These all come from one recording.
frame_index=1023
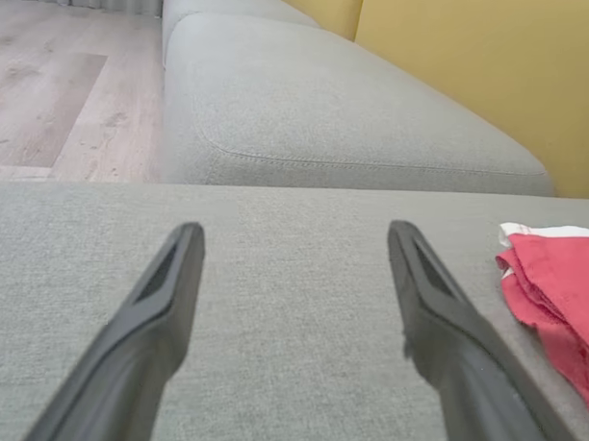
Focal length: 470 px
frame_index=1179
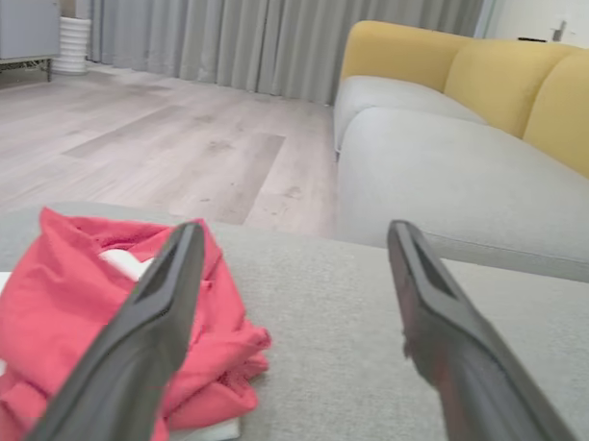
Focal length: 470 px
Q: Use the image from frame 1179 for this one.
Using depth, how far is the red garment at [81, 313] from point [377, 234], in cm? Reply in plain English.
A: The real-world distance between the red garment at [81, 313] and point [377, 234] is approximately 51.1 cm.
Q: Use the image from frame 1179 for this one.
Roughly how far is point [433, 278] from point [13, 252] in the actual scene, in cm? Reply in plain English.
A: Going straight from point [433, 278] to point [13, 252] covers 37.5 cm.
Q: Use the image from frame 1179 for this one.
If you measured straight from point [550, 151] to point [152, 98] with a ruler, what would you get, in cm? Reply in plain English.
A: The 3D distance between point [550, 151] and point [152, 98] comes to 213.8 cm.
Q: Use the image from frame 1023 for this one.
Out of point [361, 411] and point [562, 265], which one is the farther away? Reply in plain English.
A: Out of point [361, 411] and point [562, 265], the one further from the camera is point [562, 265].
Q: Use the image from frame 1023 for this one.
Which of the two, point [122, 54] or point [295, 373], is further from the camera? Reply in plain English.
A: Comparing how far point [122, 54] and point [295, 373] are from the camera, the farther is point [122, 54].
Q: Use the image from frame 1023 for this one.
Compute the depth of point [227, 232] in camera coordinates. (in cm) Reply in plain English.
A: Point [227, 232] sits 31.7 cm from the camera.
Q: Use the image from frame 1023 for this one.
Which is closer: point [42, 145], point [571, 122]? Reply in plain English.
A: Comparing point [42, 145] with point [571, 122], the nearer to the camera is point [571, 122].
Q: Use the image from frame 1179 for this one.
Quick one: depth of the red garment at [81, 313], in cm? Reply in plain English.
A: Looking through the camera, the red garment at [81, 313] is about 25.1 cm away.
